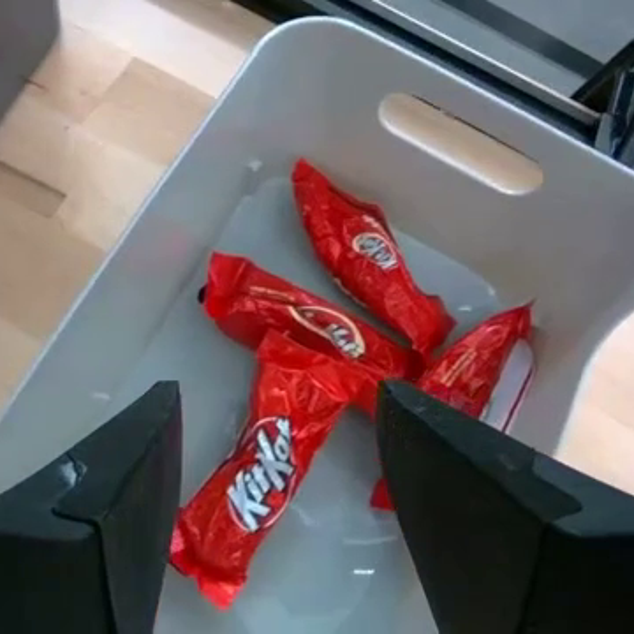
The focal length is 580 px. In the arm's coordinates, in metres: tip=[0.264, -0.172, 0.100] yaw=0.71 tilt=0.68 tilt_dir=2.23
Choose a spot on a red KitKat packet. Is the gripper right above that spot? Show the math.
Red KitKat packet: pixel (307, 384)
Spot straight below the gripper: (260, 448)
Error right in the image ≈ 0.016 m
Error up in the image ≈ 0.022 m
Image right, in the arm's axes = (cos(yaw), sin(yaw)) = (cos(0.71), sin(0.71)) = (0.758, 0.652)
Image up, in the arm's axes = (-sin(yaw), cos(yaw)) = (-0.652, 0.758)
Move = error right × image right + error up × image up = 0.016 × (0.758, 0.652) + 0.022 × (-0.652, 0.758) = (-0.002, 0.027) m
Target = tip + move = (0.264, -0.172) + (-0.002, 0.027) = (0.262, -0.145) m
Distance to move = √((-0.002)² + 0.027²) = 0.027 m
Lined up (within 0.02 m)? 0.027 ≥ 0.02, so no
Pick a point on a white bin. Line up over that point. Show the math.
White bin: pixel (569, 245)
Spot straight below the gripper: (260, 448)
Error right in the image ≈ 0.102 m
Error up in the image ≈ 0.065 m
Image right, in the arm's axes = (cos(yaw), sin(yaw)) = (cos(0.71), sin(0.71)) = (0.758, 0.652)
Image up, in the arm's axes = (-sin(yaw), cos(yaw)) = (-0.652, 0.758)
Move = error right × image right + error up × image up = 0.102 × (0.758, 0.652) + 0.065 × (-0.652, 0.758) = (0.035, 0.116) m
Target = tip + move = (0.264, -0.172) + (0.035, 0.116) = (0.299, -0.056) m
Distance to move = √(0.035² + 0.116²) = 0.121 m
Lined up already (within 0.02 m)? 0.121 ≥ 0.02, so no
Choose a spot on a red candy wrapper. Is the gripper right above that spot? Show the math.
Red candy wrapper: pixel (346, 226)
Spot straight below the gripper: (260, 448)
Error right in the image ≈ 0.033 m
Error up in the image ≈ 0.083 m
Image right, in the arm's axes = (cos(yaw), sin(yaw)) = (cos(0.71), sin(0.71)) = (0.758, 0.652)
Image up, in the arm's axes = (-sin(yaw), cos(yaw)) = (-0.652, 0.758)
Move = error right × image right + error up × image up = 0.033 × (0.758, 0.652) + 0.083 × (-0.652, 0.758) = (-0.029, 0.084) m
Target = tip + move = (0.264, -0.172) + (-0.029, 0.084) = (0.235, -0.088) m
Distance to move = √((-0.029)² + 0.084²) = 0.089 m
Lined up (within 0.02 m)? 0.089 ≥ 0.02, so no
